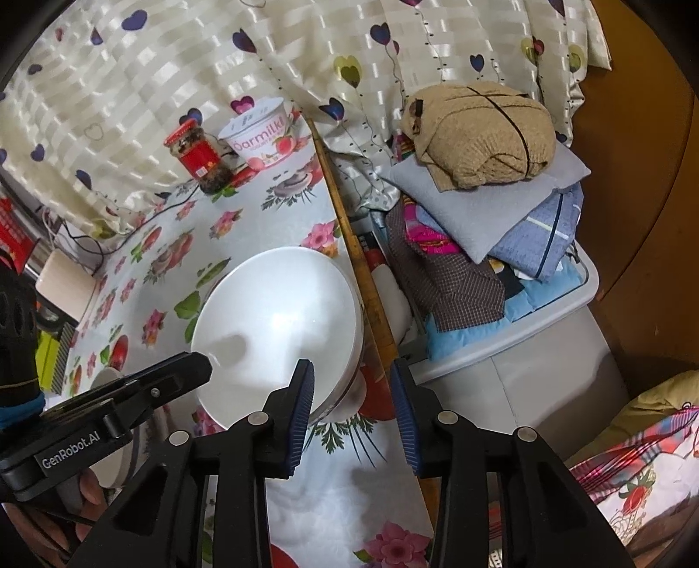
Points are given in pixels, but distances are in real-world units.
est. distance pixel (194, 185) to pixel (309, 296) = 49.4 cm.
pixel (480, 296) depth (from camera) = 44.3 cm.
pixel (194, 185) camera range = 47.0 cm.
pixel (254, 370) distance from viewpoint = 15.9 cm.
pixel (309, 296) distance from lens = 16.2 cm.
